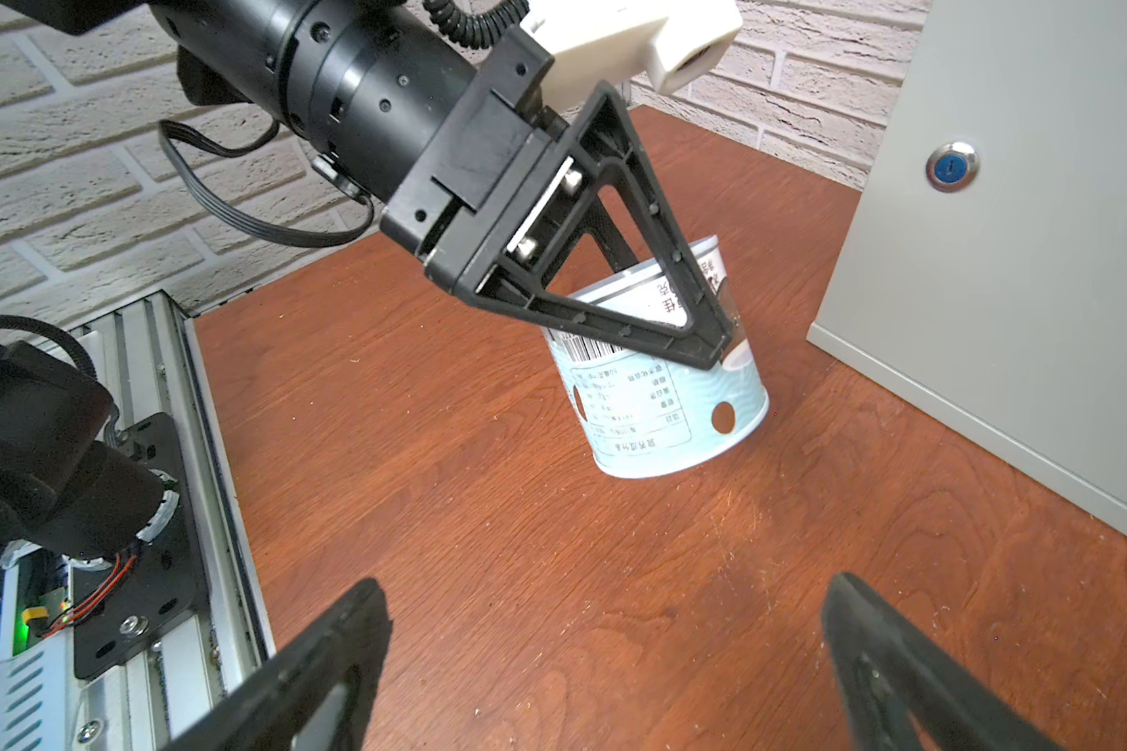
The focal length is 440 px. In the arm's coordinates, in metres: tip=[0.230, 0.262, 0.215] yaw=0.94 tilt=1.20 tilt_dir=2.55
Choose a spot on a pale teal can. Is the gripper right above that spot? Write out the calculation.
Pale teal can: at (655, 400)
Where the gripper would land: (632, 704)
Error right in the picture: about 0.016 m
Error up in the picture: about 0.059 m
Picture right, in the arm's axes = (cos(yaw), sin(yaw)) = (cos(0.94), sin(0.94)) = (0.590, 0.808)
Picture up, in the arm's axes = (-sin(yaw), cos(yaw)) = (-0.808, 0.590)
Move = error right * picture right + error up * picture up = 0.016 * (0.590, 0.808) + 0.059 * (-0.808, 0.590) = (-0.038, 0.048) m
Target = tip + move = (0.230, 0.262) + (-0.038, 0.048) = (0.192, 0.310) m
Distance to move = sqrt((-0.038)^2 + 0.048^2) = 0.061 m
Lined up (within 0.02 m)? 0.061 >= 0.02, so no
